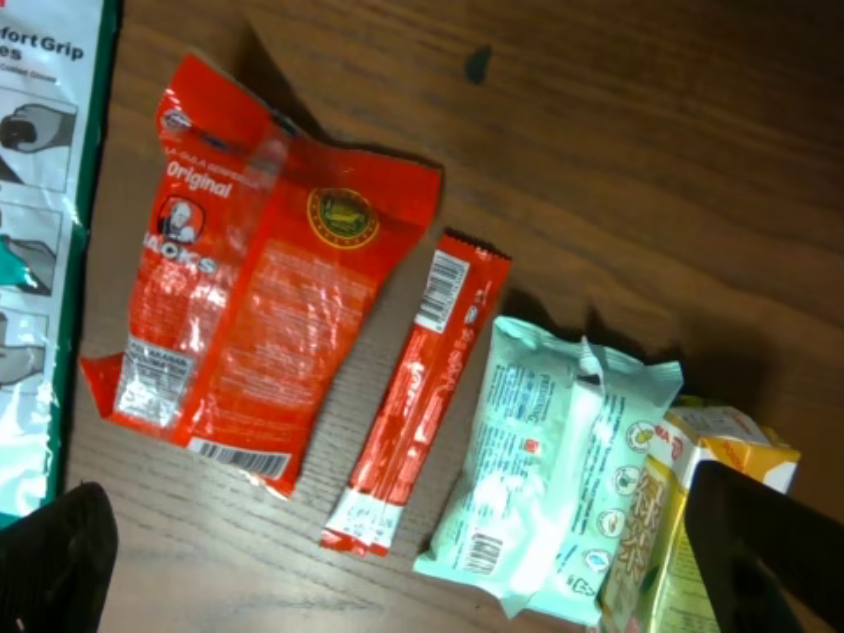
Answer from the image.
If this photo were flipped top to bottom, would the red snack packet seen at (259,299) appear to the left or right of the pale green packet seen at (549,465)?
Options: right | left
left
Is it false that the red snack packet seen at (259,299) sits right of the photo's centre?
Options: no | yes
yes
